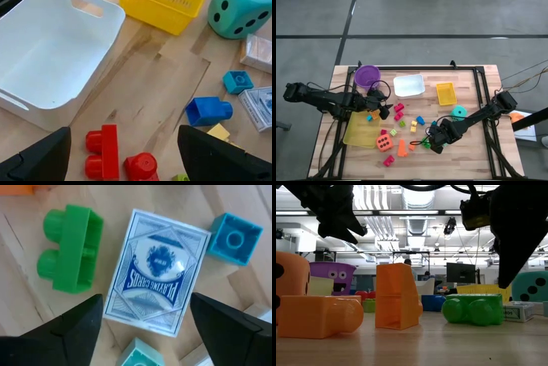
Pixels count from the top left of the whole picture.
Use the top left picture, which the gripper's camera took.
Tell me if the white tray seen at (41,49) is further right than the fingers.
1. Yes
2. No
2
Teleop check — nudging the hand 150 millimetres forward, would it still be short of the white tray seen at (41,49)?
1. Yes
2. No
1
